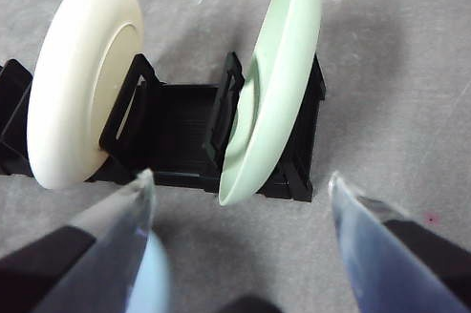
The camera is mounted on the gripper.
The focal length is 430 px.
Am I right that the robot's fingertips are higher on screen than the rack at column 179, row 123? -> No
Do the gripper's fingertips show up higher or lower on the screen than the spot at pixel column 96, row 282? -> Higher
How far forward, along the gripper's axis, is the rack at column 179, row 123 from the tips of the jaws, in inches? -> Approximately 11.9 inches
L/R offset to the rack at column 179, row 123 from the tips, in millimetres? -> 68 millimetres to the left
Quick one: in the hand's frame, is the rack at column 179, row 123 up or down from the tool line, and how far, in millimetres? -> 113 millimetres down
